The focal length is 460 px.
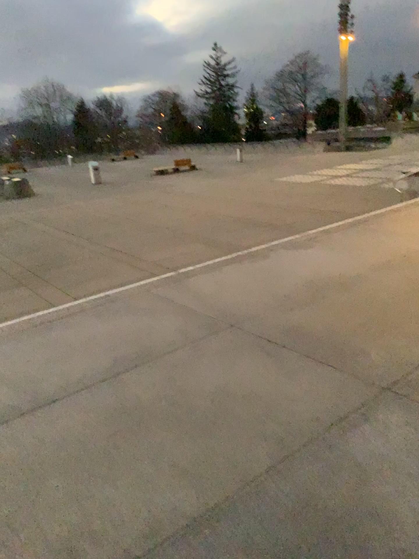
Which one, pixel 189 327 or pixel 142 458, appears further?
pixel 189 327

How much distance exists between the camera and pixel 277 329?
12.2ft

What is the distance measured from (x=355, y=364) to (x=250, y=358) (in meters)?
0.71

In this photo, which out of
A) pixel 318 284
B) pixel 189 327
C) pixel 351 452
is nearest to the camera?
pixel 351 452

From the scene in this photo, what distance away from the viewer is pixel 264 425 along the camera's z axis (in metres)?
2.54

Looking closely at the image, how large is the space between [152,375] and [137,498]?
1.11 metres

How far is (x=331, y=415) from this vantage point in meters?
2.57

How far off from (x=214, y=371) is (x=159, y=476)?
1.01 m

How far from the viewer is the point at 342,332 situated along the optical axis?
3.56 meters

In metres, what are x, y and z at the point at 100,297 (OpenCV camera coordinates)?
(-1.14, 0.25, 4.88)

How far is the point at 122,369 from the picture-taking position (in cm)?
331

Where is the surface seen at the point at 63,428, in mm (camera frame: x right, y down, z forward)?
(-840, 894, 2684)

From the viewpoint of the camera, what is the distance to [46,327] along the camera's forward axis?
4188 millimetres

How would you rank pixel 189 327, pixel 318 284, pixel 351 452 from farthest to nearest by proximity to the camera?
1. pixel 318 284
2. pixel 189 327
3. pixel 351 452

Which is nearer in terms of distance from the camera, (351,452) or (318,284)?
(351,452)

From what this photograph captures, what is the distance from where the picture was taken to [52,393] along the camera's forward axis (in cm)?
307

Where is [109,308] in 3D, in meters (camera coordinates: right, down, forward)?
(-0.97, 0.34, 4.53)

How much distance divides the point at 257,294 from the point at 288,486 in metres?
2.55

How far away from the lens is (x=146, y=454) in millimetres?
2400

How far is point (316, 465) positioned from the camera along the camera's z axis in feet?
7.24

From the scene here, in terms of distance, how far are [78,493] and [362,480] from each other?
4.30ft

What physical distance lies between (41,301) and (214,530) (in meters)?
3.57
